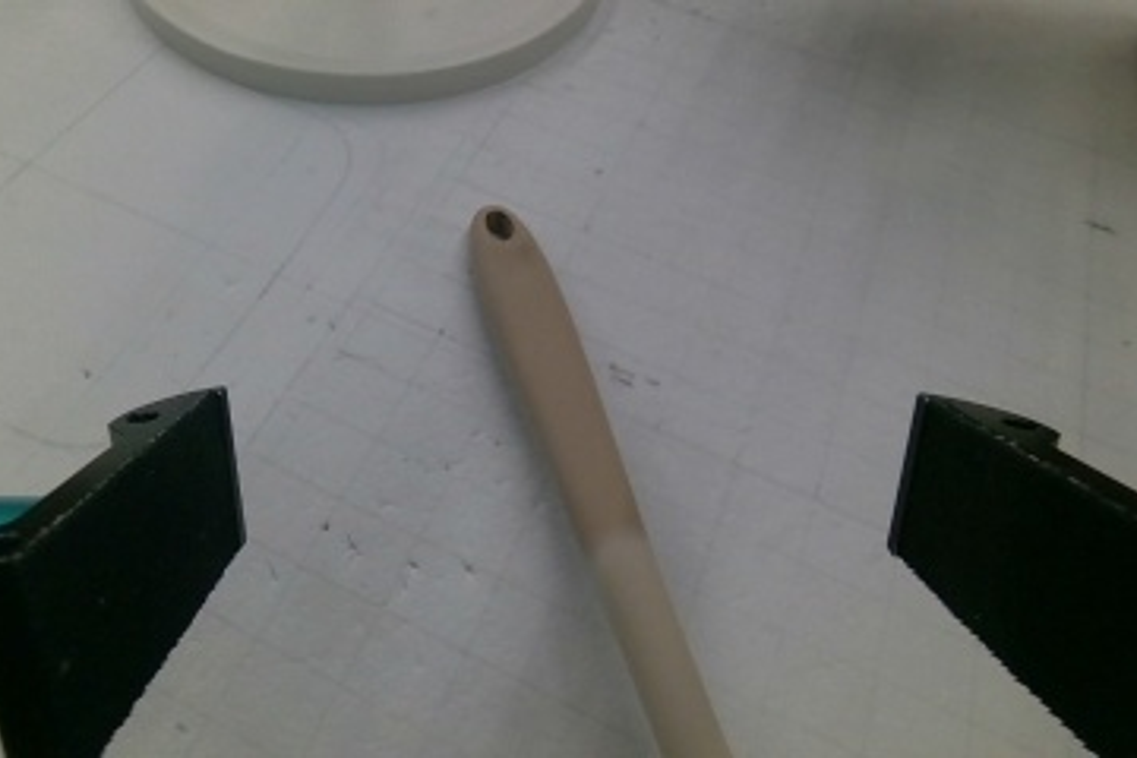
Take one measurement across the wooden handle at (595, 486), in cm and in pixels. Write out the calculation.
Real size ≈ 1.5 cm
Opposite edges: (565, 499), (624, 476)
Size in the image = √((624 − 565)² + (499 − 476)²) = 63 px
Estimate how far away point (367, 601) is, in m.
0.17
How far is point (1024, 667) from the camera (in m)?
0.07
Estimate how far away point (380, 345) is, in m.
0.20
